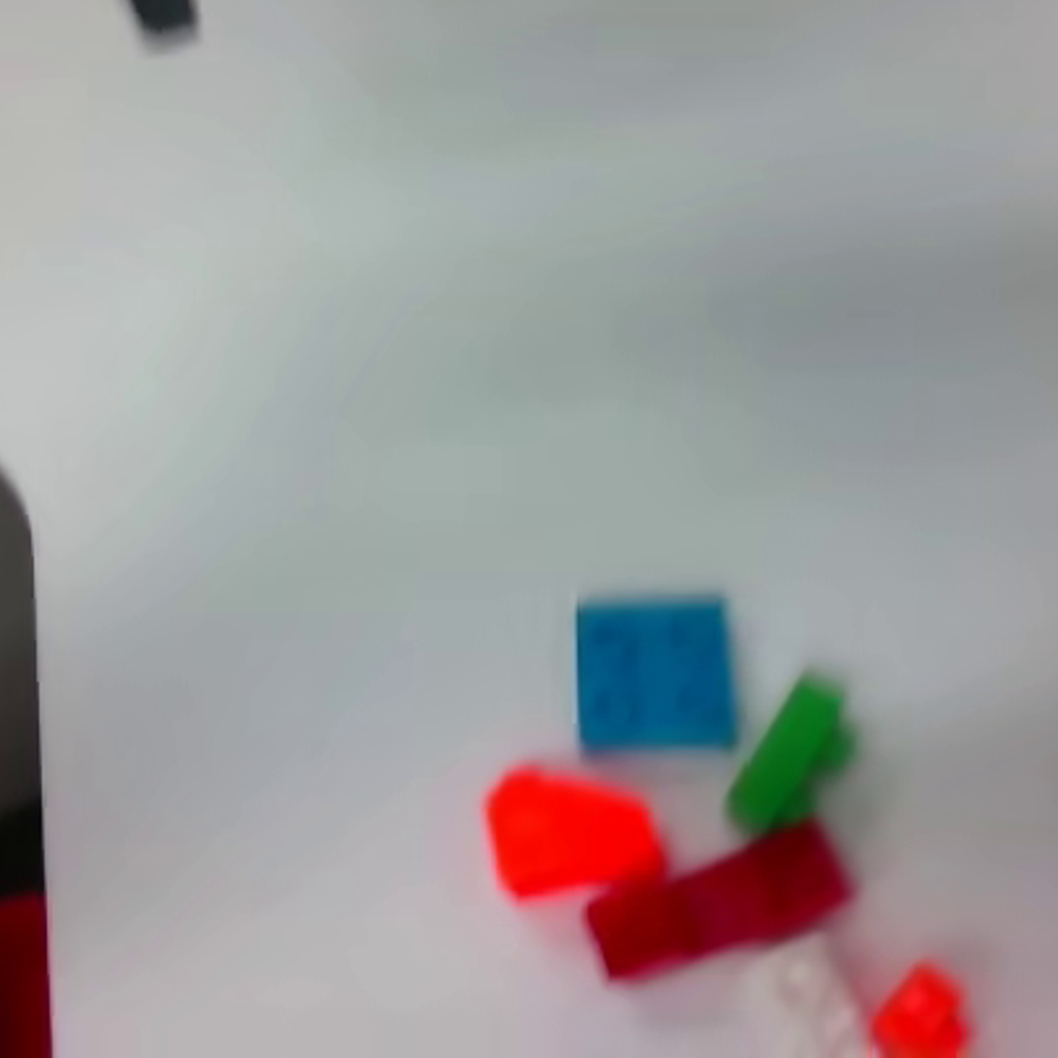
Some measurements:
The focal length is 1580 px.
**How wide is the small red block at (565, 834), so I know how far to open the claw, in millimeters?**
20 mm

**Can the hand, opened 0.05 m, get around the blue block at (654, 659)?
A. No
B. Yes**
B

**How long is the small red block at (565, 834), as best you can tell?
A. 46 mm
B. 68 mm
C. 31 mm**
C

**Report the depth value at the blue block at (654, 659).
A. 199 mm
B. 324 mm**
B

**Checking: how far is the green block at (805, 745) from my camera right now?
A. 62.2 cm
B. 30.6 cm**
B

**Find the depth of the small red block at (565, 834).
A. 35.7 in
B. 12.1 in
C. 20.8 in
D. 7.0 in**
B

